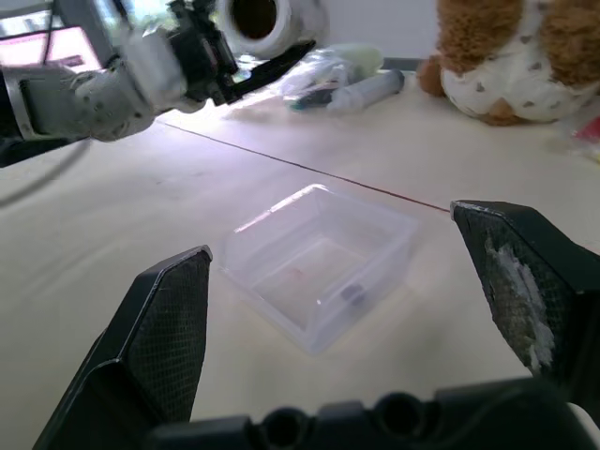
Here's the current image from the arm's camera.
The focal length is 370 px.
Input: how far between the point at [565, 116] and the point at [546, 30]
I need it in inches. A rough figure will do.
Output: 4
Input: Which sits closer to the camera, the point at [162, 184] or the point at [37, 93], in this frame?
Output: point at [37, 93]
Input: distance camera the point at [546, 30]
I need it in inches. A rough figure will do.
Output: 12
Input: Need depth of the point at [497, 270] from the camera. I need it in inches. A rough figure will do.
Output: 3
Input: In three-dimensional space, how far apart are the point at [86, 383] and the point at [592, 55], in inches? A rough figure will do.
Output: 16
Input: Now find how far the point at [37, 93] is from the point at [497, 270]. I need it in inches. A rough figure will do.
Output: 13
